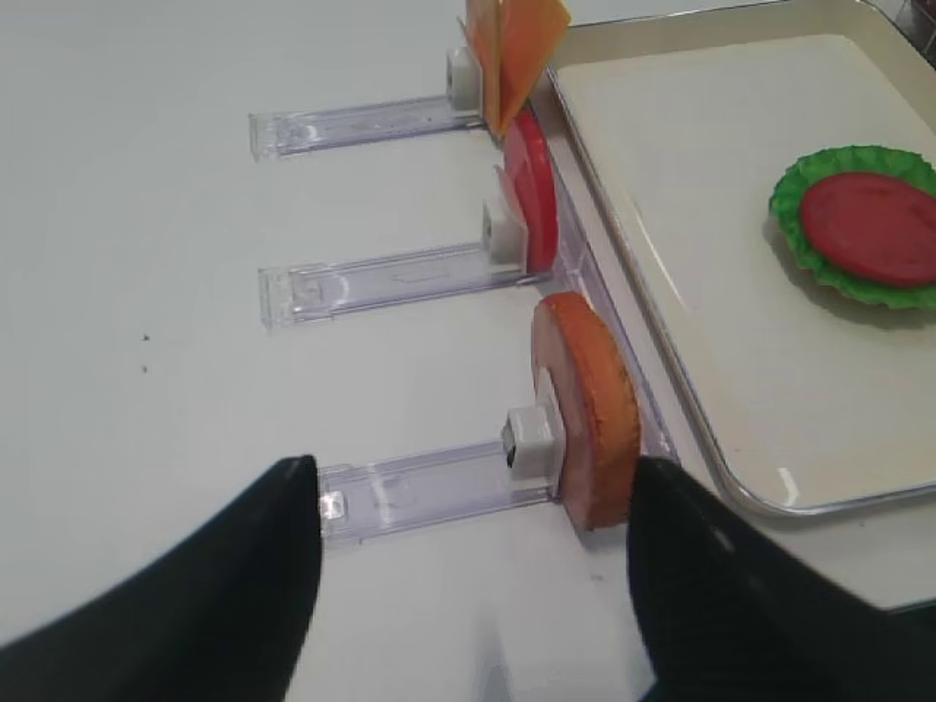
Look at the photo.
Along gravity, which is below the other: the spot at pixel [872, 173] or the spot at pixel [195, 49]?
The spot at pixel [195, 49]

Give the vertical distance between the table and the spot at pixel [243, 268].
About 0.0 cm

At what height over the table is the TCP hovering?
About 20.2 cm

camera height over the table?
About 31.7 cm

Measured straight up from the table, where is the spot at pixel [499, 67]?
About 5.1 cm

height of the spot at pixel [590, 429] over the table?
About 8.8 cm

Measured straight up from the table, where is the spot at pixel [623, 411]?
About 9.3 cm

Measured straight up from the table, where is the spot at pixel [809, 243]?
About 2.5 cm

